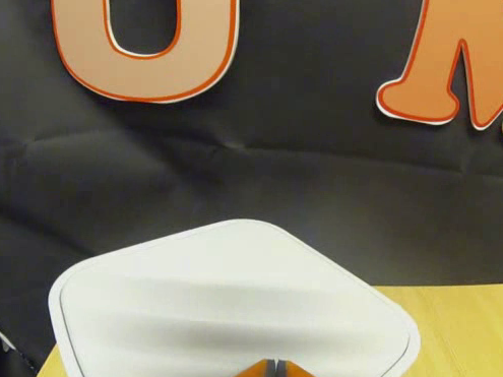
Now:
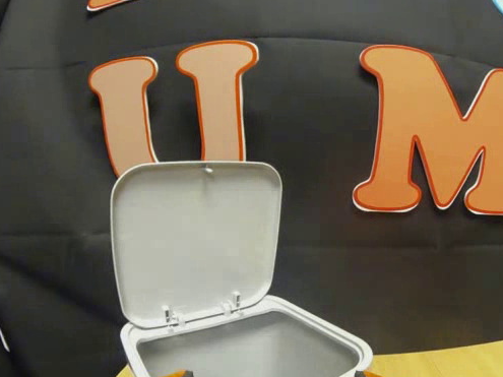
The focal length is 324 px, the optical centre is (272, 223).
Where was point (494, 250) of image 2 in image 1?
out of view
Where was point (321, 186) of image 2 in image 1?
[337, 79]
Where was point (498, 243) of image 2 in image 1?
out of view
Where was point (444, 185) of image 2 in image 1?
[485, 103]
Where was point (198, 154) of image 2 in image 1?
[171, 32]
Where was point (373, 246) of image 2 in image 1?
[391, 163]
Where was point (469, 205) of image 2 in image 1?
out of view
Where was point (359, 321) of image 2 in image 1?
[359, 249]
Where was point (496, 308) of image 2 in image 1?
out of view
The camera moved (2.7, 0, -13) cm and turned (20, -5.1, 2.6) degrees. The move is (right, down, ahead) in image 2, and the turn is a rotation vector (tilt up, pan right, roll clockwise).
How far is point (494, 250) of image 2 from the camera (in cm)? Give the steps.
Same point in image 1: out of view, so can't triangulate
Depth ≈ 53.9 cm
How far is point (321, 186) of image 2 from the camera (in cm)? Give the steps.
Same point in image 1: (337, 79)
Lens distortion: too large to triangulate
Depth ≈ 52.8 cm
